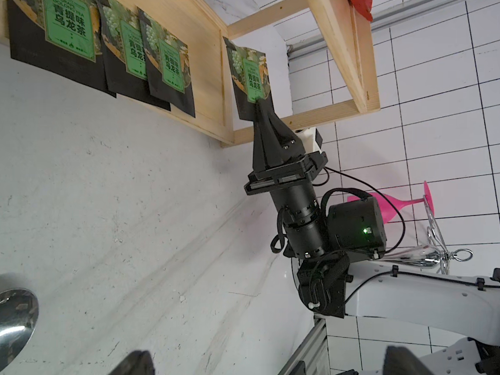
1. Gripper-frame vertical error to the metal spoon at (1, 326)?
For the arm to point straight at the metal spoon at (1, 326), its up/down shift in the end effector's frame is 0.060 meters down.
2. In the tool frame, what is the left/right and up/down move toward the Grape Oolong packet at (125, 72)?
The gripper should go 0.128 meters to the left and 0.060 meters up.
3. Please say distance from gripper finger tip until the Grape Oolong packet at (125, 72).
Around 0.274 meters, I'd say.
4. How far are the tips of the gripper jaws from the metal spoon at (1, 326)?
Close to 0.182 meters.
